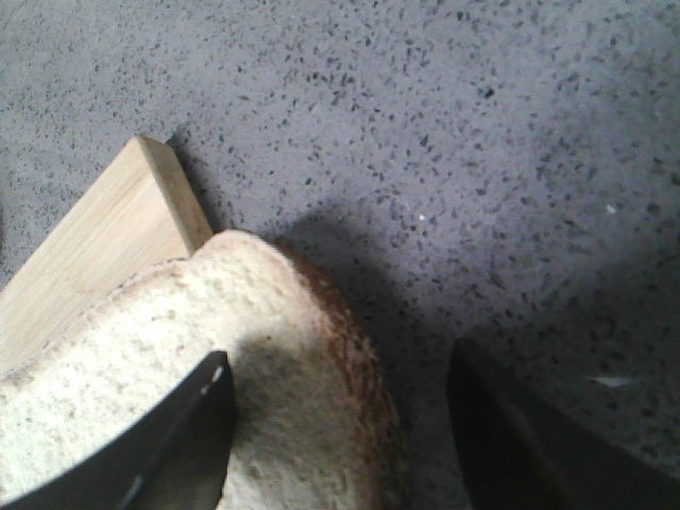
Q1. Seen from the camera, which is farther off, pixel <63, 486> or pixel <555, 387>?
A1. Pixel <555, 387>.

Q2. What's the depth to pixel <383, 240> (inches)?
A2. Around 5.8 in.

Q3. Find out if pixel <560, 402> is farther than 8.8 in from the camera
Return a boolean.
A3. False

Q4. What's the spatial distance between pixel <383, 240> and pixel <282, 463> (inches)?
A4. Around 2.5 in.

